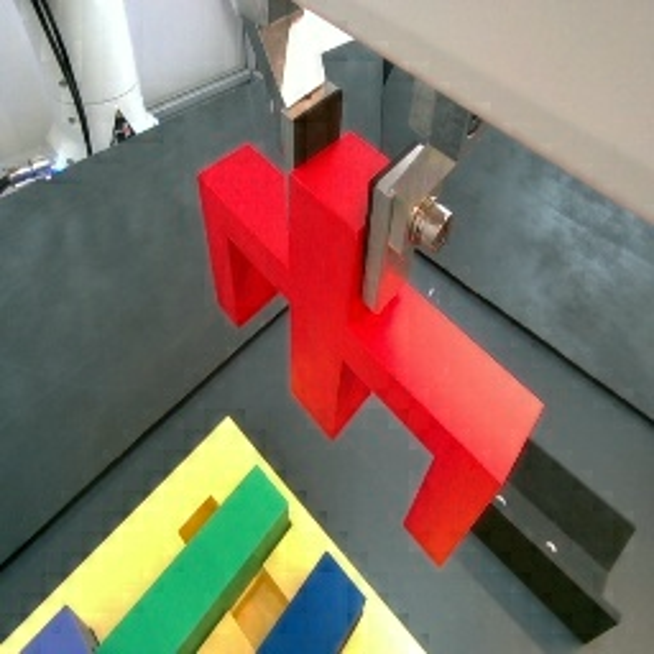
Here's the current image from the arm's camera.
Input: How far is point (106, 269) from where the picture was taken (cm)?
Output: 39.5 cm
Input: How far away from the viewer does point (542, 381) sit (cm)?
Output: 48.5 cm
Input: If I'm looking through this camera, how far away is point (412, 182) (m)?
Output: 0.113 m
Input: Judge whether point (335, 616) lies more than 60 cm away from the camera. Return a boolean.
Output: False
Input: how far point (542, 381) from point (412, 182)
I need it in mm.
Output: 452 mm
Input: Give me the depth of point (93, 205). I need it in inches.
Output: 15.4 in
